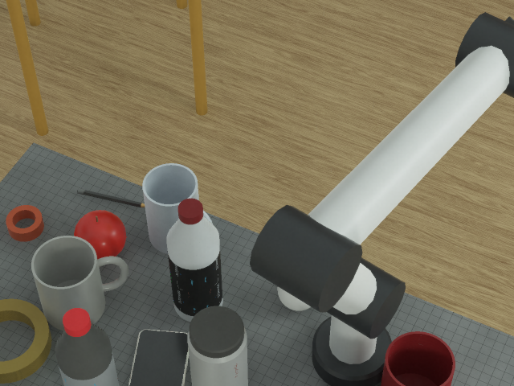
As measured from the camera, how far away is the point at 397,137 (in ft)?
4.012

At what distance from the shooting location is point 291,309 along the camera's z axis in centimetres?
149.4

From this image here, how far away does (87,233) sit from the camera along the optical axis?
1521 millimetres

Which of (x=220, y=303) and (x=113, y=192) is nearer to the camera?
(x=220, y=303)

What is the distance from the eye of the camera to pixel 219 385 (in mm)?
1354

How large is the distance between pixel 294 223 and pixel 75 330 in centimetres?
30.5

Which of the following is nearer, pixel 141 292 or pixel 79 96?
pixel 141 292

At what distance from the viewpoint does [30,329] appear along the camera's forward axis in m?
1.499

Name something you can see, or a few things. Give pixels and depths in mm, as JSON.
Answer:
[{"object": "pencil", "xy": [110, 198], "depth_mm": 1626}]

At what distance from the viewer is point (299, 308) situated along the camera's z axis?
1.486 metres

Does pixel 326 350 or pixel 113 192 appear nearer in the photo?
pixel 326 350

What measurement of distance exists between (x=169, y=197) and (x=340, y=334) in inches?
13.42

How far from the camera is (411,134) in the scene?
1223mm

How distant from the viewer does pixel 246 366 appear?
1367mm

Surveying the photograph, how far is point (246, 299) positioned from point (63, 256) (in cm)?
24.6

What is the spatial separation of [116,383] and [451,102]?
516 millimetres

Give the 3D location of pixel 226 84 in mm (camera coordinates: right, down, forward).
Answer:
(-74, -264, 2812)

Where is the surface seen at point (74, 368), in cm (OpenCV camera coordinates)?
(-20.7, 19.9, 130.2)
